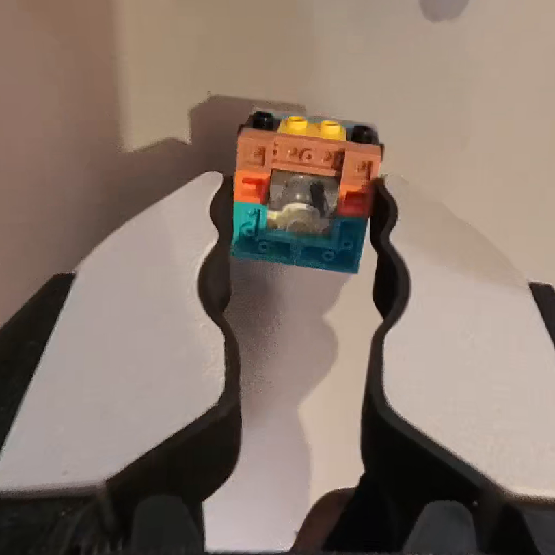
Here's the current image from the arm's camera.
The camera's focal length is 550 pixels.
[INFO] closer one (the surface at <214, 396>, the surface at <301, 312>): The surface at <214, 396>
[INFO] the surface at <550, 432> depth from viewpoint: 0.071 m
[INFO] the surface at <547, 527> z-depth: 0.062 m
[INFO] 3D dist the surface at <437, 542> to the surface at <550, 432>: 0.022 m
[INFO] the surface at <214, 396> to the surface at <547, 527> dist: 0.042 m
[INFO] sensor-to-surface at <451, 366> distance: 0.079 m
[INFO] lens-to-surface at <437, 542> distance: 0.060 m
